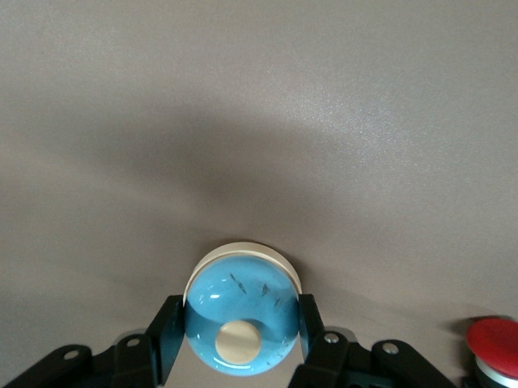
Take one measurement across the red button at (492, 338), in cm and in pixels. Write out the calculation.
True size: about 2.7 cm
Edges: (492, 318), (492, 368)
Size in the image = 368 - 318 = 50 px
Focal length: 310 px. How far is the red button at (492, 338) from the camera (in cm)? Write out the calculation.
Depth = focal length * true size / size in the image = 310 * 2.7 / 50 = 16.7 cm
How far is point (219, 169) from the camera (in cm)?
16.6
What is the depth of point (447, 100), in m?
0.15
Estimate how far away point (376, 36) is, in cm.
14.9
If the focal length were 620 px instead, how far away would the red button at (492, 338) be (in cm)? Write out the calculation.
Depth = focal length * true size / size in the image = 620 * 2.7 / 50 = 33.5 cm
